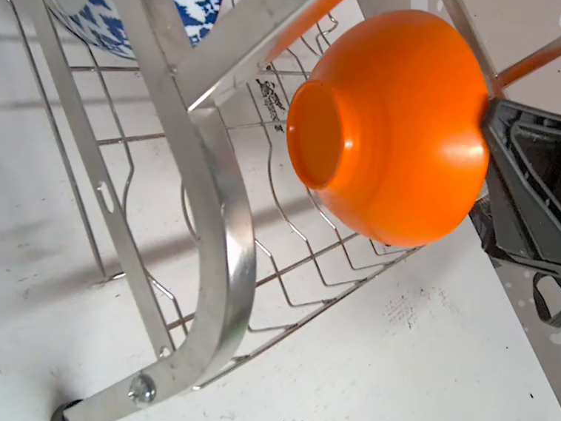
Query: Which direction of camera yaw, left or right, would bring the orange bowl near column 388, row 150 closer to the middle of the image?
Result: right
Query: In a list sorted by increasing x-coordinate, would an object exactly at the image centre come before or after the orange bowl near column 388, row 150?
Result: before
